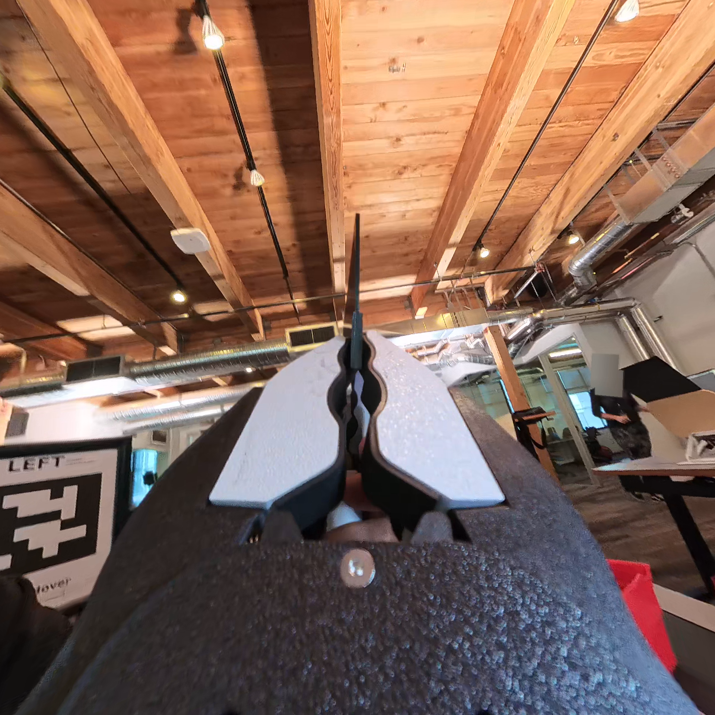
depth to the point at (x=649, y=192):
2.59 meters.
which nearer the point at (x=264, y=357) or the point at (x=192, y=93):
The point at (x=192, y=93).
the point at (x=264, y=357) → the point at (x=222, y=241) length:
1.52 meters.
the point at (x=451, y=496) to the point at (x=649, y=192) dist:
3.84 meters.
